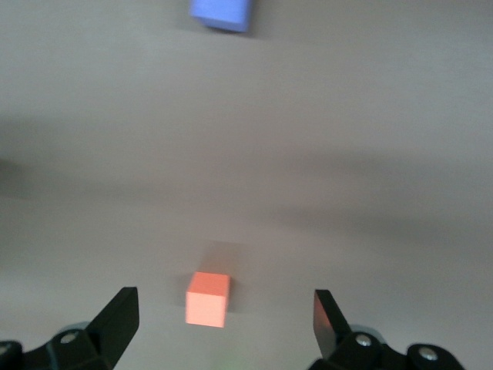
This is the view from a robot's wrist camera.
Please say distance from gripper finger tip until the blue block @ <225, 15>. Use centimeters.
31.6 centimeters
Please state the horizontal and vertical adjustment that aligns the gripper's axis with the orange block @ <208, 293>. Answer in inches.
2.0 inches left / 6.0 inches down
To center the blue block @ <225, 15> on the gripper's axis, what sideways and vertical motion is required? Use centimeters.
1.4 centimeters left / 23.6 centimeters up
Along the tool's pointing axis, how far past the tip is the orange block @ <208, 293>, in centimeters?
30.6 centimeters
